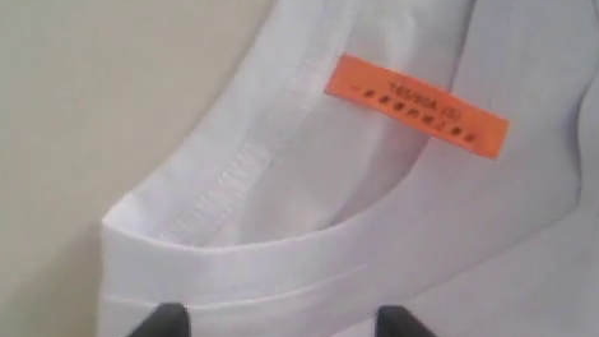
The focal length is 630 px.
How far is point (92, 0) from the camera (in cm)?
17.7
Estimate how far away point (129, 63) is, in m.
0.180
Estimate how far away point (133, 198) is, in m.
0.180
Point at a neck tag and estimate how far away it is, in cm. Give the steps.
Location: (417, 106)
Edges: (333, 70), (503, 140)
Size in pixels = √((503 − 333)² + (140 − 70)²) = 184 px
Real size ≈ 5.7 cm
Distance = focal length × real size ÷ size in pixels = 630 × 5.7 ÷ 184 = 19.5 cm
